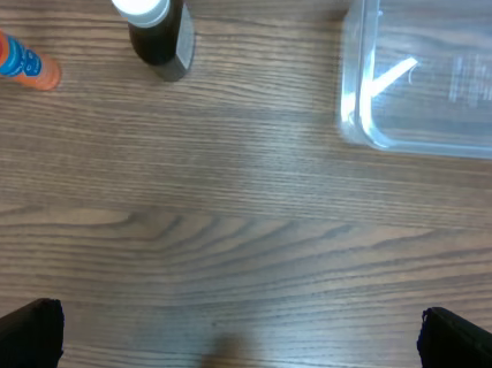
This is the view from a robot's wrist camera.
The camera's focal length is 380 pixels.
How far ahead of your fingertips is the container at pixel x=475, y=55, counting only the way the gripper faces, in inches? 10 in.
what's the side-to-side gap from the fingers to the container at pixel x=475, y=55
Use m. Right: 0.19 m.
